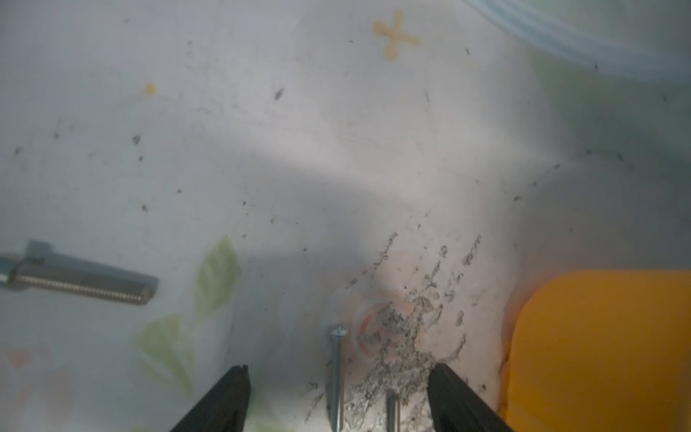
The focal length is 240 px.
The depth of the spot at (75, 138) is 95 mm.
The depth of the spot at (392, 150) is 115 mm.
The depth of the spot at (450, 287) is 118 mm.
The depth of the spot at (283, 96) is 108 mm.
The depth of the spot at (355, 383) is 110 mm.
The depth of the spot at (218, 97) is 104 mm.
